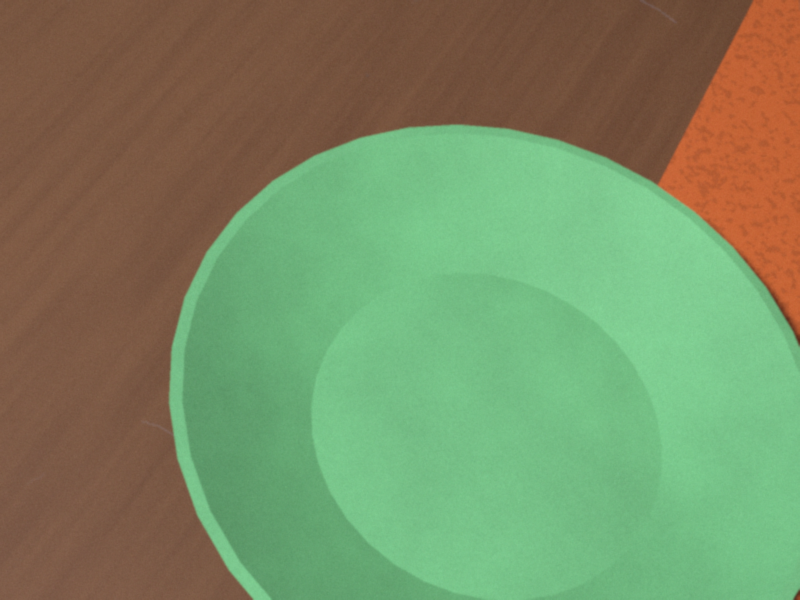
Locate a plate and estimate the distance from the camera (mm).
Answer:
[486, 384], 347 mm

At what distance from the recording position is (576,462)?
339 millimetres

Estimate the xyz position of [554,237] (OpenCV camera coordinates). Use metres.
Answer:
(0.043, -0.017, 0.368)

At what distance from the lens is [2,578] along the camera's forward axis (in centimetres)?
30.2

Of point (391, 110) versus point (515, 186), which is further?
point (391, 110)

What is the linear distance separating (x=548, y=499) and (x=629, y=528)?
0.071 feet

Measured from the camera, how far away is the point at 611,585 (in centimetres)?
32.1

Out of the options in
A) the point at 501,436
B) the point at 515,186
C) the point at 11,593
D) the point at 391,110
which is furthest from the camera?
the point at 391,110

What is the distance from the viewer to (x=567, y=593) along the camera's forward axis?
320mm

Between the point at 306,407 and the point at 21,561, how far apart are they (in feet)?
0.254

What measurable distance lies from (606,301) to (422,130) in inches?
2.73

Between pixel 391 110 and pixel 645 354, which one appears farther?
pixel 391 110

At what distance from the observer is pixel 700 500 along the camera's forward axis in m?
0.335

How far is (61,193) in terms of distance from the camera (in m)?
0.359

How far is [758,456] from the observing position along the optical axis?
0.336 metres

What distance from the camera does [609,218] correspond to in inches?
14.43

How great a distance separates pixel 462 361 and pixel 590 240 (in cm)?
5.2

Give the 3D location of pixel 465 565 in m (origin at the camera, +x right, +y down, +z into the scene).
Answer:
(0.016, 0.064, 0.319)
